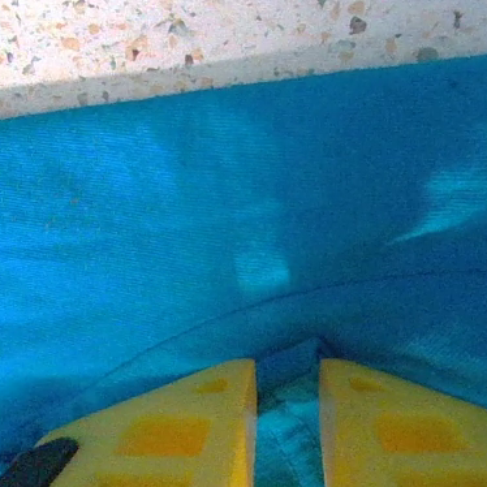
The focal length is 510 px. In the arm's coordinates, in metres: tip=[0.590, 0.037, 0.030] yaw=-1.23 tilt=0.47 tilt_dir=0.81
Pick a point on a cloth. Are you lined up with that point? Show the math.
Cloth: pixel (473, 225)
Spot straight below the gripper: (292, 375)
Gap right in the picture ≈ 0.032 m
Gap up in the picture ≈ 0.029 m
Picture right, in the arm's axes = (cos(yaw), sin(yaw)) = (cos(-1.23), sin(-1.23)) = (0.334, -0.942)
Picture up, in the arm's axes = (-sin(yaw), cos(yaw)) = (0.942, 0.334)
Move = gap right × picture right + gap up × picture up = 0.032 × (0.334, -0.942) + 0.029 × (0.942, 0.334) = (0.038, -0.020) m
Target = tip + move = (0.590, 0.037) + (0.038, -0.020) = (0.628, 0.017) m
Length of the move = √(0.038² + (-0.020)²) = 0.043 m
Lined up (within 0.02 m)? 0.043 ≥ 0.02, so no
